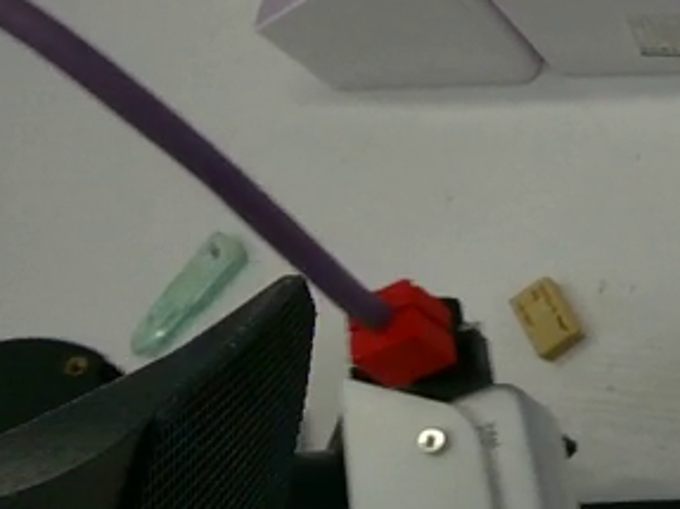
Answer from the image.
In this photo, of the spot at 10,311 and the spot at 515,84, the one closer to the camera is the spot at 515,84.
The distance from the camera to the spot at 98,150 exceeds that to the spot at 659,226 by 254mm.
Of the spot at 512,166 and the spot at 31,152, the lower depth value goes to the spot at 512,166.
